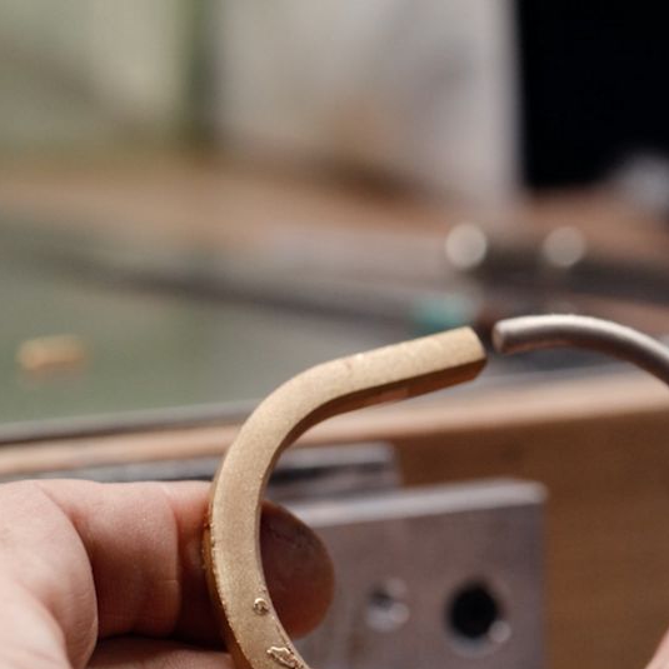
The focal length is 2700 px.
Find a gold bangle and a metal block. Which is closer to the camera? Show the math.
Gold bangle: pixel (404, 382), depth ≈ 34.7 cm
Metal block: pixel (434, 585), depth ≈ 40.3 cm
Compare the depths: 34.7 < 40.3
Closer: gold bangle
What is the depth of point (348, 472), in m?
0.40
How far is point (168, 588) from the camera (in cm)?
34.3
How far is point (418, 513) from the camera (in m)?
0.40
